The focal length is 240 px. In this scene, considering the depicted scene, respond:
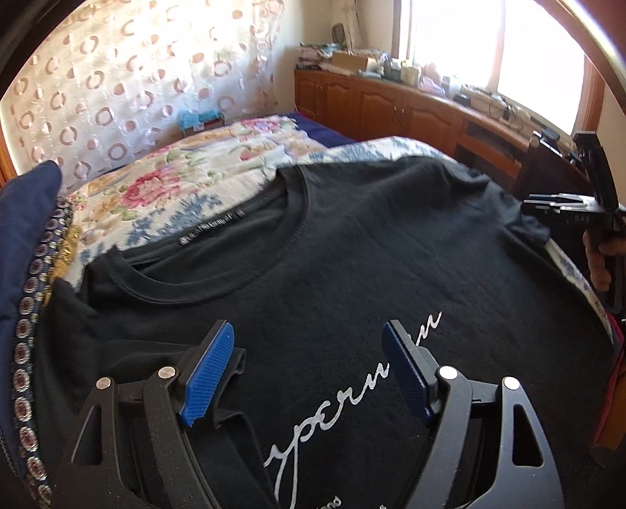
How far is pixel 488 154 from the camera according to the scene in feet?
2.603

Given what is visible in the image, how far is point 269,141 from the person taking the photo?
0.904m

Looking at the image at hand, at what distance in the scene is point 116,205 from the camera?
0.650 m

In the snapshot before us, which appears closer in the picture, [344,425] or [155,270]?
[344,425]

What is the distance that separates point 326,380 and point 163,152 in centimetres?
117.8

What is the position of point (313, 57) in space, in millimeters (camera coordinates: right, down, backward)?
(38, -1523, -1301)

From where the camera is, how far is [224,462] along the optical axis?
8.1 cm

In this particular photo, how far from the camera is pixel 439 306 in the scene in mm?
142

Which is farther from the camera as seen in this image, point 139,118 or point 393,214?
point 139,118

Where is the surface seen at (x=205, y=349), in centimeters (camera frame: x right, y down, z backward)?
(-4.0, 3.3, -8.3)

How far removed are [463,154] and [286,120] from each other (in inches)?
36.22

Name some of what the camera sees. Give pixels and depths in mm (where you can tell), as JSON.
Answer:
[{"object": "navy garment", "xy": [23, 234]}, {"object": "floral bedspread", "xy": [176, 188], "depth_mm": 702}, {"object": "black T-shirt", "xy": [333, 255], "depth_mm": 164}]

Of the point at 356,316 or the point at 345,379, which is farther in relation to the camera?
the point at 356,316

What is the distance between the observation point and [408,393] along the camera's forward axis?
7.4cm

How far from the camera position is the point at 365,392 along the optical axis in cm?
11.1

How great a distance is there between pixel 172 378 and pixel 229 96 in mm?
1903

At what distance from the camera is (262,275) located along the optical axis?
15.3cm

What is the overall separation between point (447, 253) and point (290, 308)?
129 millimetres
